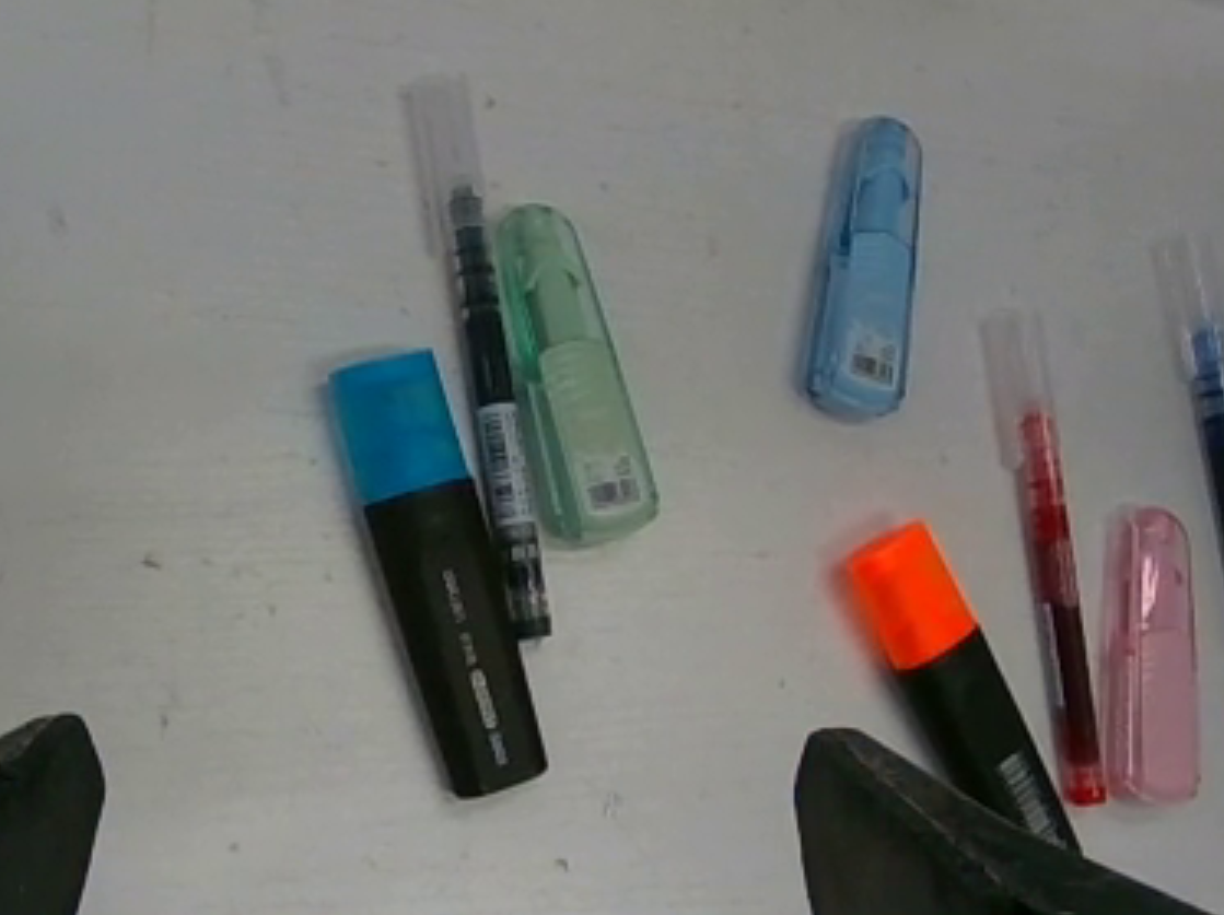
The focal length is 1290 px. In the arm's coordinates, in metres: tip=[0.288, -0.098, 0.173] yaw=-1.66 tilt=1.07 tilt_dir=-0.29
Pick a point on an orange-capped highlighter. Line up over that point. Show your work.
Orange-capped highlighter: pixel (953, 687)
Spot straight below the gripper: (240, 775)
Gap right in the picture ≈ 0.181 m
Gap up in the picture ≈ 0.023 m
Picture right, in the arm's axes = (cos(yaw), sin(yaw)) = (cos(-1.66), sin(-1.66)) = (-0.089, -0.996)
Picture up, in the arm's axes = (-sin(yaw), cos(yaw)) = (0.996, -0.089)
Move = gap right · picture right + gap up · picture up = 0.181 · (-0.089, -0.996) + 0.023 · (0.996, -0.089) = (0.007, -0.182) m
Goal = tip + move = (0.288, -0.098) + (0.007, -0.182) = (0.295, -0.280) m
Length of the move = √(0.007² + (-0.182)²) = 0.182 m
Lined up before moving (within 0.02 m)? 0.182 ≥ 0.02, so no
